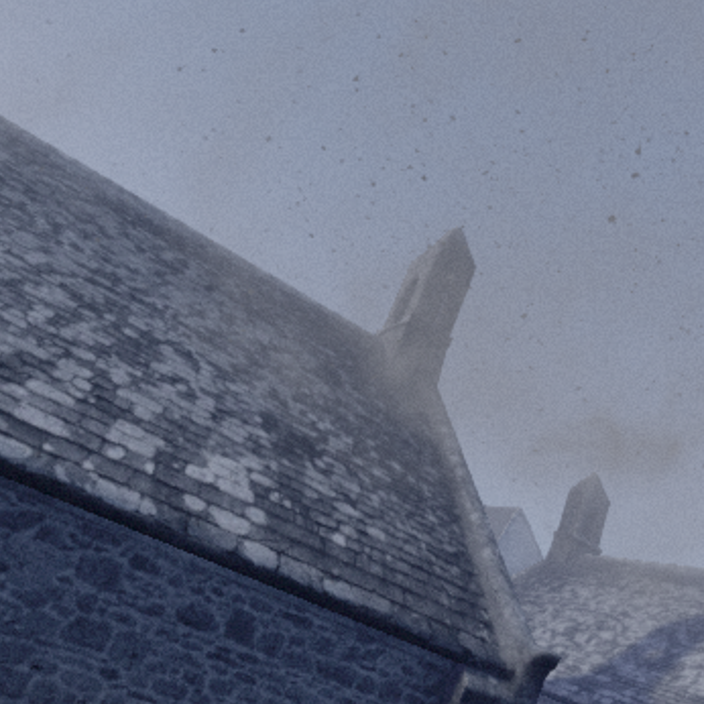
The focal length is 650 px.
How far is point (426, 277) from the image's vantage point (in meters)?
16.7

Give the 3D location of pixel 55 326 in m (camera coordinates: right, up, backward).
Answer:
(-4.11, 0.32, -9.36)

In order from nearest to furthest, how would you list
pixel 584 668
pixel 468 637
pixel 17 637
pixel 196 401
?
pixel 17 637 → pixel 468 637 → pixel 196 401 → pixel 584 668

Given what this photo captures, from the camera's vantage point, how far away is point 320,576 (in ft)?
27.2

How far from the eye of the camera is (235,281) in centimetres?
1434

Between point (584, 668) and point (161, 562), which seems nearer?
point (161, 562)

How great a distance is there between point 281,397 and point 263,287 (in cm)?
433

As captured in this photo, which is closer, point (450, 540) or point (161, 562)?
point (161, 562)

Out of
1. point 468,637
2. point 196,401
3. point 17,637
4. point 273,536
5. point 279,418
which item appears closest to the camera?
point 17,637

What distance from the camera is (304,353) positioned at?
43.8 ft

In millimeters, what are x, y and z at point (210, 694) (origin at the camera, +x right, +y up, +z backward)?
(-1629, -4011, -7513)

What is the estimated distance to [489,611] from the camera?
976 centimetres

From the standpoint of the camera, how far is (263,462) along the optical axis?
958cm

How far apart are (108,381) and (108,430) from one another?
3.28 ft

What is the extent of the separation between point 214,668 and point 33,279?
6.16 meters

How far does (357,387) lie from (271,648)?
252 inches

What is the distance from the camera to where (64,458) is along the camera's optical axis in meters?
7.48

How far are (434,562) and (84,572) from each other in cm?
515

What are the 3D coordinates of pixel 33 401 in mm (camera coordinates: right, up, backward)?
(-3769, -622, -7943)

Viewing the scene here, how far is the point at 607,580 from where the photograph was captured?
84.6ft

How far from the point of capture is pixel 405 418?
1371 centimetres

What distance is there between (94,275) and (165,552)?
17.6 ft
